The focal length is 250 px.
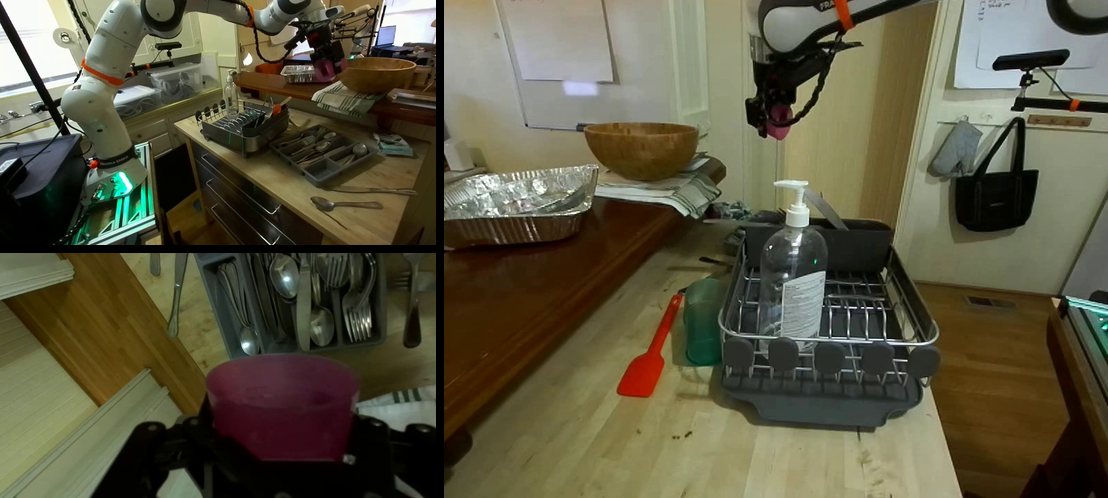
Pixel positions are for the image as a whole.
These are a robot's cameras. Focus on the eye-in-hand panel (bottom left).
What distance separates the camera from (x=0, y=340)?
204.8 cm

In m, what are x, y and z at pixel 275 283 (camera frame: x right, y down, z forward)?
(0.085, -0.143, 0.383)

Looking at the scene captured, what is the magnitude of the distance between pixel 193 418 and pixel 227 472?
4.2 centimetres

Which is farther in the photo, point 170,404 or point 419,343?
point 170,404

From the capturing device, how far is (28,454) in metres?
1.912

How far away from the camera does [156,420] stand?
1.865m

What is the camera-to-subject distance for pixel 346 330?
391mm

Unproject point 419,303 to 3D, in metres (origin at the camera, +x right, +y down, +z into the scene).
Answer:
(0.291, -0.106, 0.366)

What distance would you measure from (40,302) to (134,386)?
1.091 metres

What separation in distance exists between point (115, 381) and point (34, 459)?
83.5 centimetres

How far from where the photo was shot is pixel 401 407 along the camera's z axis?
12.67 inches

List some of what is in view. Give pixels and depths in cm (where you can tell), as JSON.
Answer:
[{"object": "tray", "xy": [218, 317], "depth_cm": 44.2}, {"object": "cup", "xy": [283, 406]}]

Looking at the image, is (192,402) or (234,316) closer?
(234,316)

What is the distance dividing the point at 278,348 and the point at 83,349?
7.037 feet

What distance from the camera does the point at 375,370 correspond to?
1.438 feet

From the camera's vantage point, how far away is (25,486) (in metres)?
1.164

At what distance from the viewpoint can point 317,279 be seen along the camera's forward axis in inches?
14.51

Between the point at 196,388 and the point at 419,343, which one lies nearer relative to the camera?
the point at 419,343
